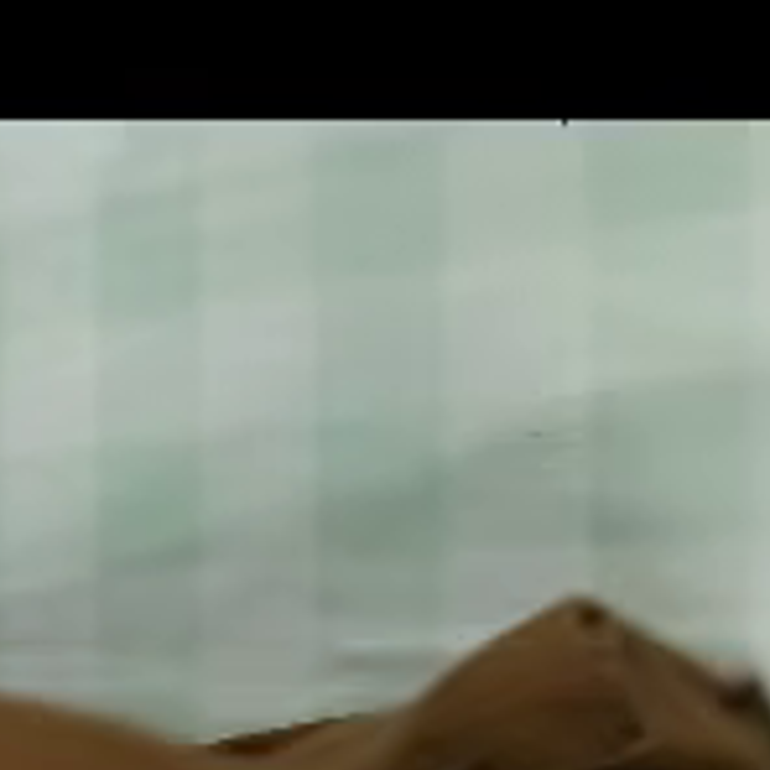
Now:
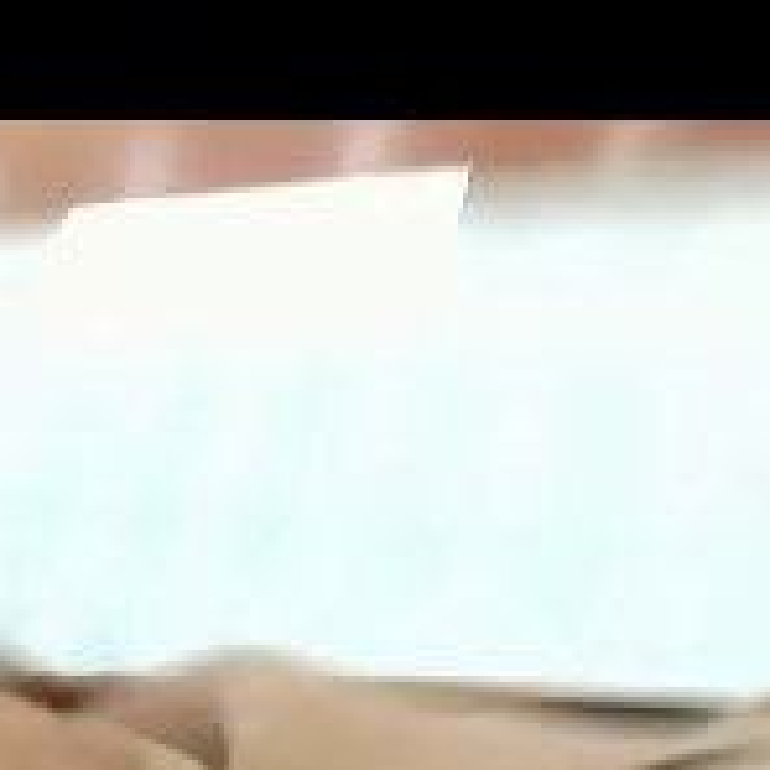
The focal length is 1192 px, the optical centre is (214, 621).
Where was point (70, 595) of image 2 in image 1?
out of view
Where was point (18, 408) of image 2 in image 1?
out of view
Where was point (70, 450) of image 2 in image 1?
out of view
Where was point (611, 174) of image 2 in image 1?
out of view
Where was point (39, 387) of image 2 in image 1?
out of view
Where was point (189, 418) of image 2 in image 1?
out of view
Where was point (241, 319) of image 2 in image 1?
out of view
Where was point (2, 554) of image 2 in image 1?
out of view
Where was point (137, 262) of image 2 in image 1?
out of view
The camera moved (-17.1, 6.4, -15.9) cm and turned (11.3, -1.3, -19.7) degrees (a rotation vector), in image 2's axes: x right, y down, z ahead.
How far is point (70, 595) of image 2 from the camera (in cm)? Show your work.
In image 1: out of view, so can't triangulate
Depth ≈ 67.2 cm
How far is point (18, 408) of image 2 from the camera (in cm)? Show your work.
In image 1: out of view, so can't triangulate
Depth ≈ 74.0 cm
